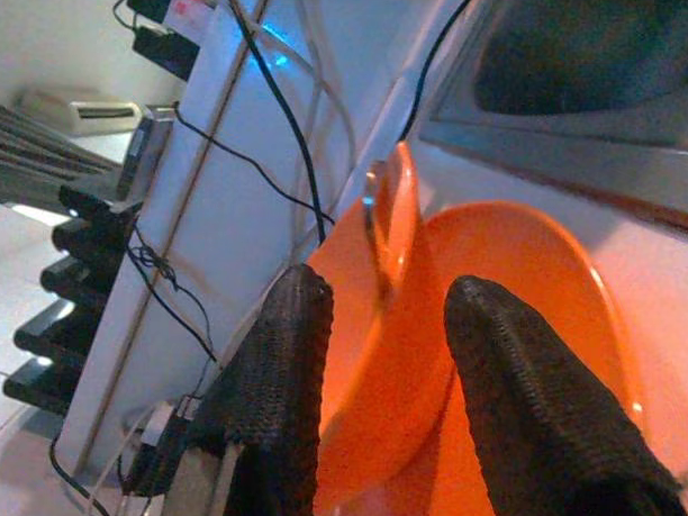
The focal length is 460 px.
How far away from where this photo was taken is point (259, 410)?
61mm

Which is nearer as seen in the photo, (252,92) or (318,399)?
(318,399)

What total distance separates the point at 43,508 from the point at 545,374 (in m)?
0.81

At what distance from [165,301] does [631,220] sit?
0.55 meters

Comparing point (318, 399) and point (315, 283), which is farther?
point (315, 283)

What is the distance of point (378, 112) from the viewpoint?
50.3 cm

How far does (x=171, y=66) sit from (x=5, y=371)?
24.63 inches

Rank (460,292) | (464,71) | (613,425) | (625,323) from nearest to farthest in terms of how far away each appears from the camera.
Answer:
(613,425)
(460,292)
(625,323)
(464,71)

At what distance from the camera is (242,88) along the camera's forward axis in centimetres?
48.6

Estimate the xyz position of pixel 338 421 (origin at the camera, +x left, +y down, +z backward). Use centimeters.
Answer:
(0.1, 5.0, -13.9)

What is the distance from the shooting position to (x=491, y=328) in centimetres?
7.6

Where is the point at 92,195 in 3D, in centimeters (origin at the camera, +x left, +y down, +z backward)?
(31.7, -7.9, -57.8)

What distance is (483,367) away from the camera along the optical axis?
0.250 feet

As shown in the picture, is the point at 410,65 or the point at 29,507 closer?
the point at 410,65

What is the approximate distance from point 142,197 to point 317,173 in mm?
200

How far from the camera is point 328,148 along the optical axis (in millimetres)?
516

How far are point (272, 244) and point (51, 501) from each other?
0.51m

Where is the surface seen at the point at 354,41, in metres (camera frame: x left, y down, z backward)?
(-0.012, -0.228, -0.478)

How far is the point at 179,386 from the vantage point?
0.64 meters

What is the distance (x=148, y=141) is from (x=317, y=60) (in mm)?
196

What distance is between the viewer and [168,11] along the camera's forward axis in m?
0.52

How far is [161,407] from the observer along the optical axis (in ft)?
1.98

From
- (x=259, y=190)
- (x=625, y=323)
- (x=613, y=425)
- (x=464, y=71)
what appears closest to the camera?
(x=613, y=425)
